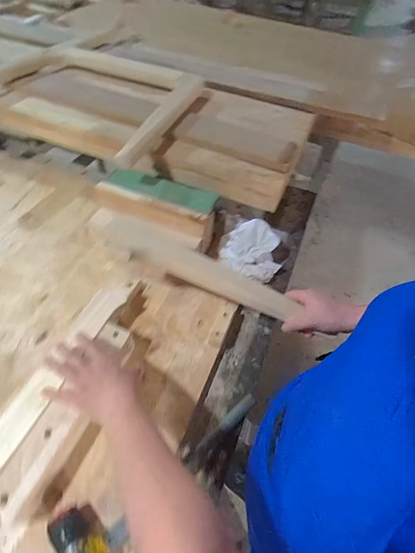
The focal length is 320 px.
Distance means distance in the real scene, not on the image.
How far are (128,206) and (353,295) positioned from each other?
136.8cm

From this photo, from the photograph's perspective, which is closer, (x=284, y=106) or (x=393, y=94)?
(x=284, y=106)

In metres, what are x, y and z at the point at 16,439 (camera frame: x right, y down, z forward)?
(-0.263, 0.224, 0.443)

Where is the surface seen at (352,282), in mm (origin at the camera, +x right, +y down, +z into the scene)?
(770, 32, 1709)

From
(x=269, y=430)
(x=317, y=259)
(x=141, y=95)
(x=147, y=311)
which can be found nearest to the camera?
(x=269, y=430)

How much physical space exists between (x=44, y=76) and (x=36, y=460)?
0.93 m

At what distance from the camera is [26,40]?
991 mm

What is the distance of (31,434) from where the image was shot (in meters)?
0.45

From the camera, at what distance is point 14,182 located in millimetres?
825

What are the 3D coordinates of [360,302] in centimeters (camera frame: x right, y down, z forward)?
(77.9, 13.0, 163.4)

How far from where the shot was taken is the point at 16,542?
0.42 metres

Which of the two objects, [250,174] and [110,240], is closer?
[110,240]

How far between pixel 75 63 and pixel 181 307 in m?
0.76

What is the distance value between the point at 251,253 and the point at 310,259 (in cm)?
118.5

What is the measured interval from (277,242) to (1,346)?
1.903 ft

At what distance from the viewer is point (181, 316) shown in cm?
63.8

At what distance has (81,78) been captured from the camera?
2.893 ft

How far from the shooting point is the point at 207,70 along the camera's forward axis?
3.092 ft

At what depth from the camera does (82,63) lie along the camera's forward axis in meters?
0.89

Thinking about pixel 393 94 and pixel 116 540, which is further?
pixel 393 94

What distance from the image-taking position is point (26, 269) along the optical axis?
0.68m

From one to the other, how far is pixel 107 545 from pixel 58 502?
0.318 ft

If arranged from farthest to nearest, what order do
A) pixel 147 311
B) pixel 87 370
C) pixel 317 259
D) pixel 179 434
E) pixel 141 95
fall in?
pixel 317 259
pixel 141 95
pixel 147 311
pixel 179 434
pixel 87 370
